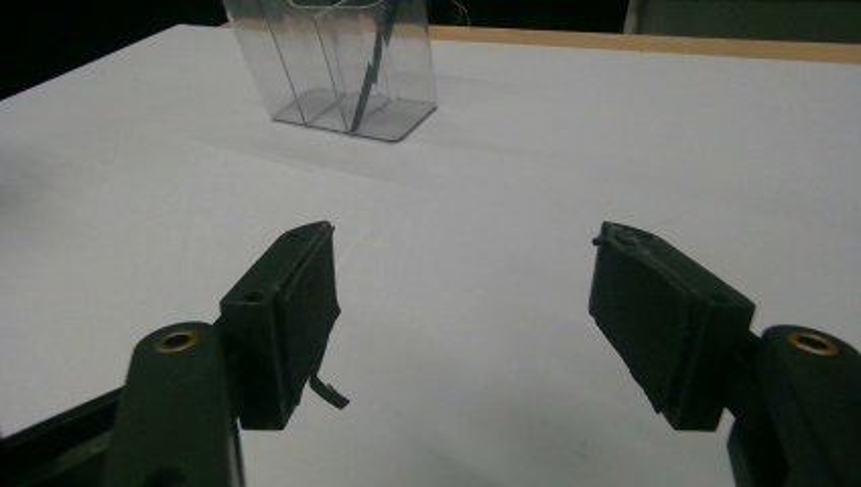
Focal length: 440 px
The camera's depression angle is 43°.
